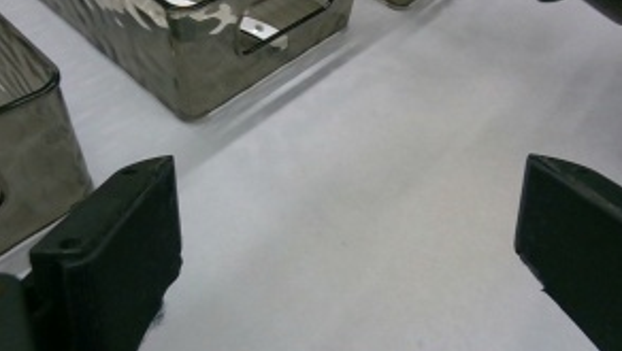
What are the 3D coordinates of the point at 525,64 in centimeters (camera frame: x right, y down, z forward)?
(15.7, -8.2, 33.3)

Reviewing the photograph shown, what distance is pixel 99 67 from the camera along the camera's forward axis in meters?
0.272

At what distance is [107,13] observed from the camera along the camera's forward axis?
0.796ft

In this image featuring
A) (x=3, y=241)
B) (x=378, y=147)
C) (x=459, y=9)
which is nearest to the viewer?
(x=3, y=241)

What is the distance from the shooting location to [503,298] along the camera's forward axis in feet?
0.725

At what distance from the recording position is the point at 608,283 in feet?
0.248

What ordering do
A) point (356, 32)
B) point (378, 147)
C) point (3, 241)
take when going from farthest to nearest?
point (356, 32)
point (378, 147)
point (3, 241)

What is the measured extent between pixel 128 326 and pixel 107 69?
0.767 ft

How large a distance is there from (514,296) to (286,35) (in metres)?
0.187

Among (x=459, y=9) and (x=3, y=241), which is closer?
(x=3, y=241)

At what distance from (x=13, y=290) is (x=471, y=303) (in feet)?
0.650

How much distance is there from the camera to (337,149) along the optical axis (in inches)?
10.23

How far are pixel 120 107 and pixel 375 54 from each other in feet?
0.554

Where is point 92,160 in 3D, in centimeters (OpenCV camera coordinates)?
(-11.1, -0.8, 23.4)

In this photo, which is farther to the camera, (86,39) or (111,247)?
(86,39)

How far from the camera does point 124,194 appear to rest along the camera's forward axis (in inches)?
3.15

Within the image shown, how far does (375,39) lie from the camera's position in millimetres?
324

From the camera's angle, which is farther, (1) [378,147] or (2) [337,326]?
(1) [378,147]

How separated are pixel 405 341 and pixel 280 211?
0.083 metres

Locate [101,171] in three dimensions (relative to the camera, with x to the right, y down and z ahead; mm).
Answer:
(-105, -2, 230)

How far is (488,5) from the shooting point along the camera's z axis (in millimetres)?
375

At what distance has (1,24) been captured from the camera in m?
0.179
